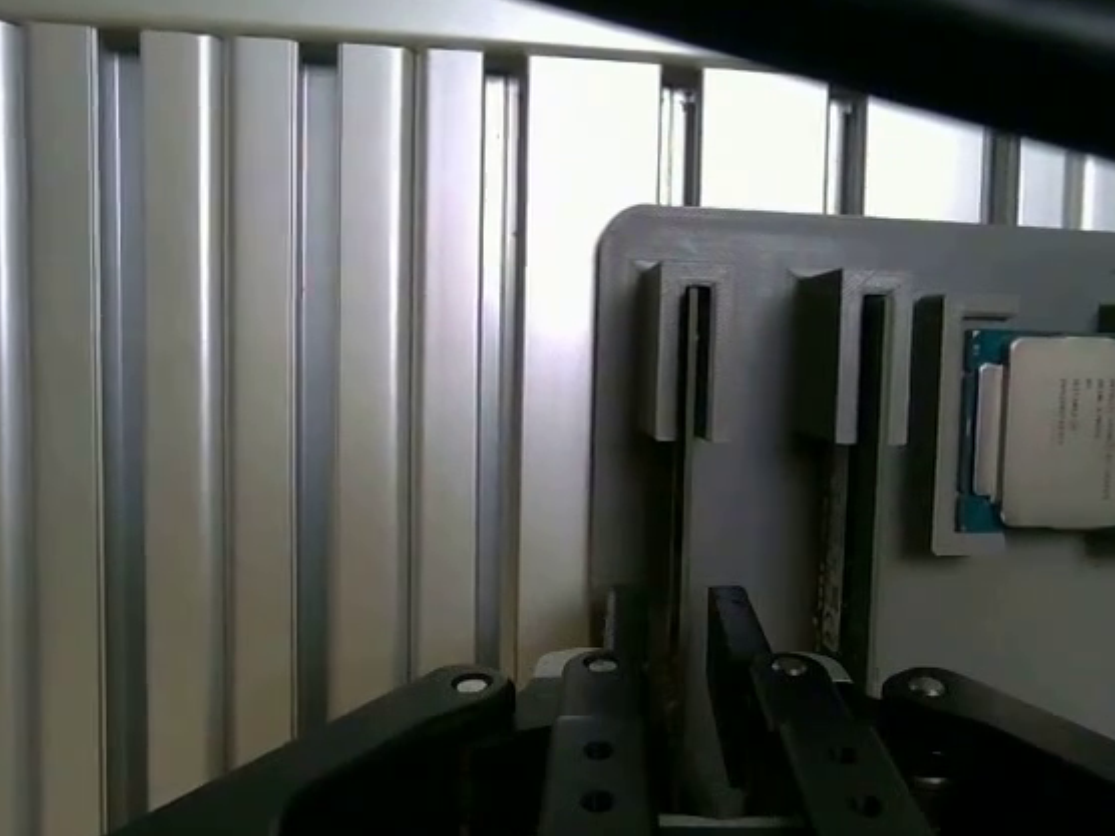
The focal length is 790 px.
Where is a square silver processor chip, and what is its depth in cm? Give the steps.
Pixel: (1081, 395)
Edges: (1078, 527), (1084, 336)
Size in pixels = sqrt((1084 - 1078)**2 + (527 - 336)**2) = 191 px
Physical size ~ 4.2 cm
Depth = focal length * physical size / size in pixels = 790 * 4.2 / 191 = 17.4 cm
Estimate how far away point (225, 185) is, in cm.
17.3
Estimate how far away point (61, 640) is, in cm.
17.2
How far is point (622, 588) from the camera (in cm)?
17.4
